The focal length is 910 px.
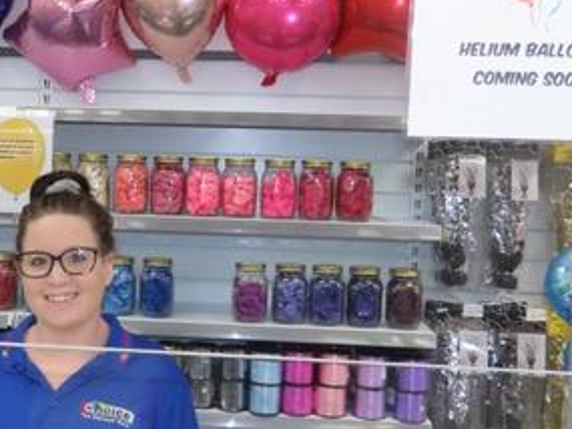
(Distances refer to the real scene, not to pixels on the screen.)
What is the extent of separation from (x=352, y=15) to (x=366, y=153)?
70cm

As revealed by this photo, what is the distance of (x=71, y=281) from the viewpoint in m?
1.49

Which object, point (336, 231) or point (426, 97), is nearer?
point (426, 97)

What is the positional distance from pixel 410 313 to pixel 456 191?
453mm

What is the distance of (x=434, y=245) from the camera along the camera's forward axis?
10.6 feet

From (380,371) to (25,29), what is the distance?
4.84 ft

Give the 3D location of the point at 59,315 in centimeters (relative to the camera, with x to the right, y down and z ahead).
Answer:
(-38, 17, 148)

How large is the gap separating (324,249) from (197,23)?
102 centimetres

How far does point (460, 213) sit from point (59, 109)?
4.51 ft

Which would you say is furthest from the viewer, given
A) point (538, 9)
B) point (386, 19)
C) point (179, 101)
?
point (179, 101)

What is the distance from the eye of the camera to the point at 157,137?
3.22m

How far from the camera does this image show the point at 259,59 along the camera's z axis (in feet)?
8.95

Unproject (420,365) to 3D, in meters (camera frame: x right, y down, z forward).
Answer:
(0.15, 0.17, 1.02)

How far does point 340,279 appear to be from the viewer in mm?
2902

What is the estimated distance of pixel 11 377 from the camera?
1.48 meters

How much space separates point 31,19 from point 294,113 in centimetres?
82

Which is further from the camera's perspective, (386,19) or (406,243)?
(406,243)

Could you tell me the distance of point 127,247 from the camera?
3.26 m

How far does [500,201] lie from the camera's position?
316 cm

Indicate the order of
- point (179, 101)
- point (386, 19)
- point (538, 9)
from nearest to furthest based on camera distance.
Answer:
point (538, 9)
point (386, 19)
point (179, 101)

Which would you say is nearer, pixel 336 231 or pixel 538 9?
pixel 538 9

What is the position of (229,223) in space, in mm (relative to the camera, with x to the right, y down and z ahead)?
(-173, 28, 2790)

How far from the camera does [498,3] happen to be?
4.50 ft
